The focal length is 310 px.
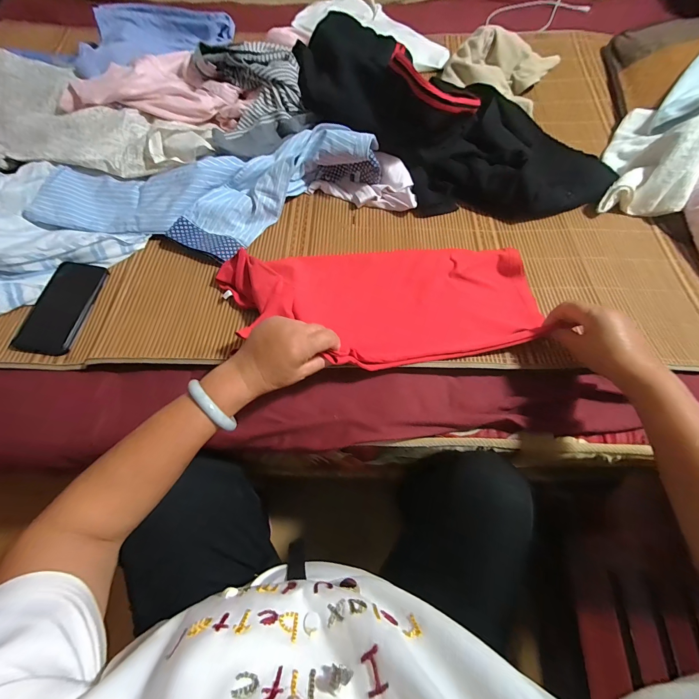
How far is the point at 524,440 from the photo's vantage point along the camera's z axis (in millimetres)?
461

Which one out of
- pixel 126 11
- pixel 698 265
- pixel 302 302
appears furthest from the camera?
pixel 126 11

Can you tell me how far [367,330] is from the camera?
0.483 m

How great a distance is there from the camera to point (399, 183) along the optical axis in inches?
23.91

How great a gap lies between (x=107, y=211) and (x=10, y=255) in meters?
0.161

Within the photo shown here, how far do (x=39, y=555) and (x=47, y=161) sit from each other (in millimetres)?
669

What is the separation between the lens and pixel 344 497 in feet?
2.427

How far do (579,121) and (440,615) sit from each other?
3.384ft

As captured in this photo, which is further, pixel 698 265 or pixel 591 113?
pixel 591 113

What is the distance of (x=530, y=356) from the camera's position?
474mm

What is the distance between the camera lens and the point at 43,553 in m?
0.269

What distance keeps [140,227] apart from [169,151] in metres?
0.162

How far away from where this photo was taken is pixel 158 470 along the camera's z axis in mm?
330

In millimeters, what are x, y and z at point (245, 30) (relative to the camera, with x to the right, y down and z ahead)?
(-284, -868, 855)

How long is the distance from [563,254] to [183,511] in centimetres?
79.8

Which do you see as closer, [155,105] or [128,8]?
[155,105]

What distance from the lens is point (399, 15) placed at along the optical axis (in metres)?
1.013

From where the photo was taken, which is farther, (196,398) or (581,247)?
(581,247)

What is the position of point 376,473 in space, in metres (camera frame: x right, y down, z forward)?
(0.055, 0.248, 0.629)

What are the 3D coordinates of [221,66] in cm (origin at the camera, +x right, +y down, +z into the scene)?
(-24.6, -54.4, 60.5)

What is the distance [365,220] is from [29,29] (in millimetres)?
1161

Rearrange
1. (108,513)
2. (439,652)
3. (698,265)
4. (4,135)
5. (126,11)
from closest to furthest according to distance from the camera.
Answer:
(439,652) < (108,513) < (698,265) < (4,135) < (126,11)

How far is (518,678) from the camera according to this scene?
0.212 metres
